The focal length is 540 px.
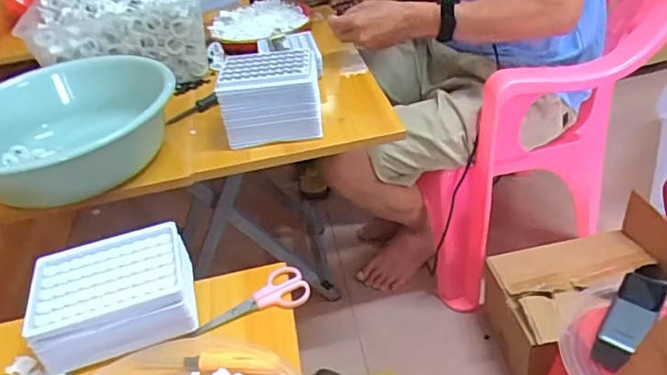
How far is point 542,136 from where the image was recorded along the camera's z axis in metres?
1.005

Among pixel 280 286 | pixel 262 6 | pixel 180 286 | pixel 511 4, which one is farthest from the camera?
pixel 262 6

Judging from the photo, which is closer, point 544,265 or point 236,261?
point 544,265

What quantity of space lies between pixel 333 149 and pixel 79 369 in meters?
0.402

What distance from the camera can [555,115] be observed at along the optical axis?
0.968m

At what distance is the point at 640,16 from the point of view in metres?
0.931

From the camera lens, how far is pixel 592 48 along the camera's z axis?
95.5 cm

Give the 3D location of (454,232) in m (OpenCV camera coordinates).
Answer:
(0.236, 0.087, 1.057)

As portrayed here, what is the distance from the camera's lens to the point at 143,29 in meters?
0.824

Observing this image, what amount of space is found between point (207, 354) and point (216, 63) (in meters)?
0.594

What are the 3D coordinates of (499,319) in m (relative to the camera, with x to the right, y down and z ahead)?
(0.322, 0.256, 1.051)

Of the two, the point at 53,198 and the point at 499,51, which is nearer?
the point at 53,198

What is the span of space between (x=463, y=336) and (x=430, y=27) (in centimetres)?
59.2

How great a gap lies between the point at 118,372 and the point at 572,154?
895 millimetres

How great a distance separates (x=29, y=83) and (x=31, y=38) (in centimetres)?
14.2

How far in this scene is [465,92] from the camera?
90.9 centimetres

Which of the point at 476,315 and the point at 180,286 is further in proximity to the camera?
the point at 476,315

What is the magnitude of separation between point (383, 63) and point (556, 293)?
0.517 m

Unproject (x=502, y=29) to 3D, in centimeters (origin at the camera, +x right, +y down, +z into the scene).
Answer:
(25.9, -24.1, 81.9)

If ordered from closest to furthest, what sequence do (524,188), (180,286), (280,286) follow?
(180,286) → (280,286) → (524,188)

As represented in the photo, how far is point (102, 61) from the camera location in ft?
2.450

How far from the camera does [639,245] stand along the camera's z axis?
97.0 cm

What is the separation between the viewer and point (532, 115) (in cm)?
93.1
